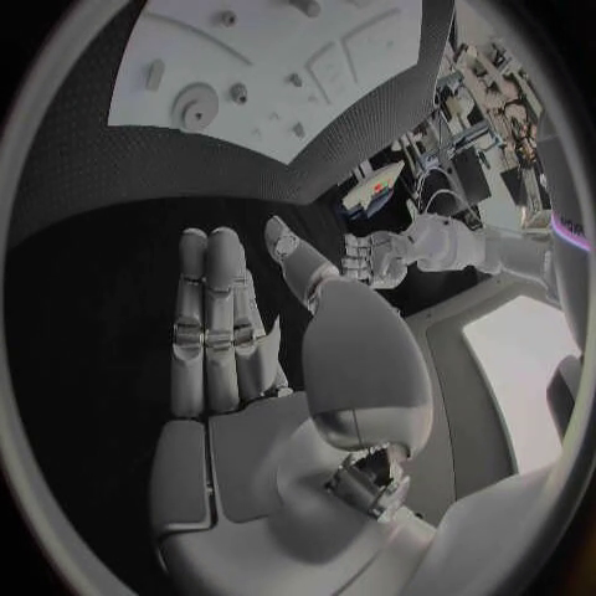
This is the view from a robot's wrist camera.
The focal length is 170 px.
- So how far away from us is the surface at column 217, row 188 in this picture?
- about 32.9 cm
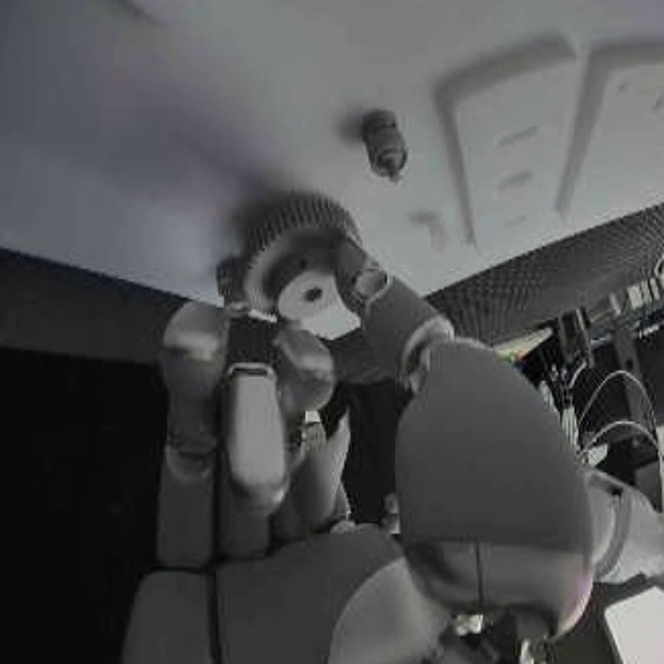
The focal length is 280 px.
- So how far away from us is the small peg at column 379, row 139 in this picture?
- about 8.4 cm
